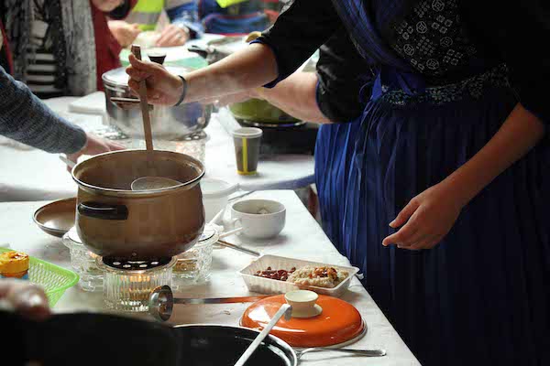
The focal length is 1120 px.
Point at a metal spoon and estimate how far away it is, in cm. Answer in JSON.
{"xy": [169, 300], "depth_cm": 192.5}
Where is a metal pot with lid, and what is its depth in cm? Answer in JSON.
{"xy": [159, 113], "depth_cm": 267.9}
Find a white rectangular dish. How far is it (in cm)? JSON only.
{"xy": [289, 285], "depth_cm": 202.1}
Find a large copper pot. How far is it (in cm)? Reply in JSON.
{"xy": [138, 209], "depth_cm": 180.2}
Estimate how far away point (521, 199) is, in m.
2.26
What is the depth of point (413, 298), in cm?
237.9
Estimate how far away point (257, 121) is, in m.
3.14
